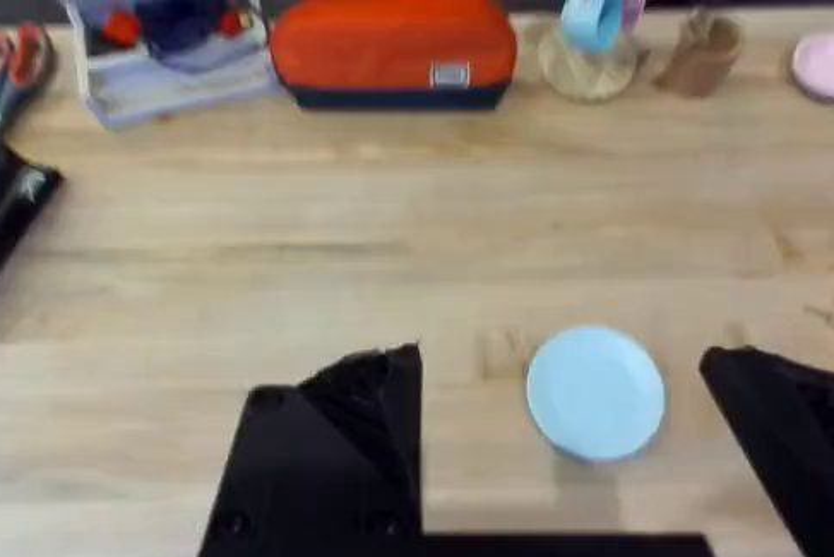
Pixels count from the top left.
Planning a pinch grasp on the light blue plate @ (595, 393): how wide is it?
11.5 centimeters
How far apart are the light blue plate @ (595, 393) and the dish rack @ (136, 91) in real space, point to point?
52.9 centimeters
